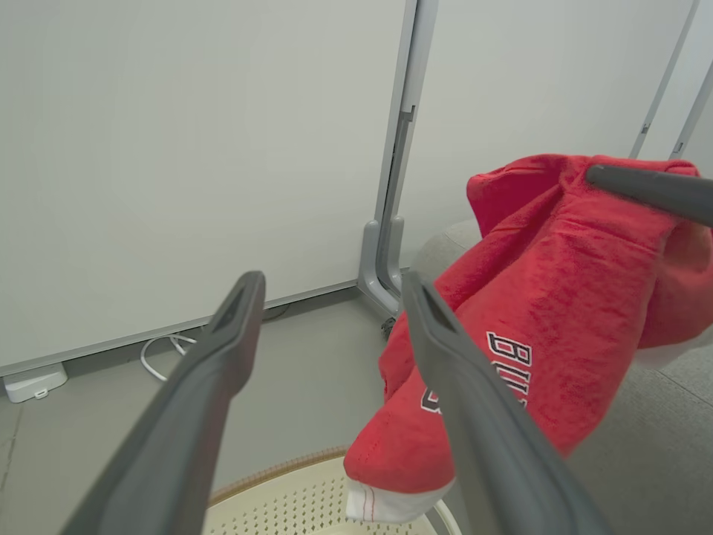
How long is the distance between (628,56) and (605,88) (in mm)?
110

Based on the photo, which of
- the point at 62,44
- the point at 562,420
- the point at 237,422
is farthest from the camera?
the point at 237,422

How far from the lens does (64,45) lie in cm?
43.6

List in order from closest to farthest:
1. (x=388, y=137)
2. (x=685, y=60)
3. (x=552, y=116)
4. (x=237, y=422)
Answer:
(x=237, y=422), (x=388, y=137), (x=552, y=116), (x=685, y=60)

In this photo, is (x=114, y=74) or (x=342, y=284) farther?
(x=342, y=284)

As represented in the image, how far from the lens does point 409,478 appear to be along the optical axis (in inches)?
7.13

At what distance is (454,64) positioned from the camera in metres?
0.770

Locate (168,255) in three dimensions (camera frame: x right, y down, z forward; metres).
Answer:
(-0.344, -0.021, 0.651)

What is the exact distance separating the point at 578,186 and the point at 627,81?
128.5cm

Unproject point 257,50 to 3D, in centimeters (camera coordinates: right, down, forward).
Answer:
(-16.0, -35.1, 56.4)

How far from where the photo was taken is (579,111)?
3.490 feet

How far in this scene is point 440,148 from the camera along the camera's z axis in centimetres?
87.5

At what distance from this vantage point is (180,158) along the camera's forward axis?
22.87 inches

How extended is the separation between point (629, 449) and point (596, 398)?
0.288 m

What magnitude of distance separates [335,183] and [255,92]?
243 mm

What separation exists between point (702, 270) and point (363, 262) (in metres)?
0.774

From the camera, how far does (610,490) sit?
388mm

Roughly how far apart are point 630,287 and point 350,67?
64.2 centimetres

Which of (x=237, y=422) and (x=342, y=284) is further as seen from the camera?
(x=342, y=284)

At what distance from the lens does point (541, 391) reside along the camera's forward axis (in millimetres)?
175

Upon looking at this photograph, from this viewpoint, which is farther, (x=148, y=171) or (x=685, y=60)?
(x=685, y=60)

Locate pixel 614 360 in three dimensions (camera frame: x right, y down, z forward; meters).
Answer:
(0.119, 0.043, 0.169)

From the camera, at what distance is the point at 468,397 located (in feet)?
0.215
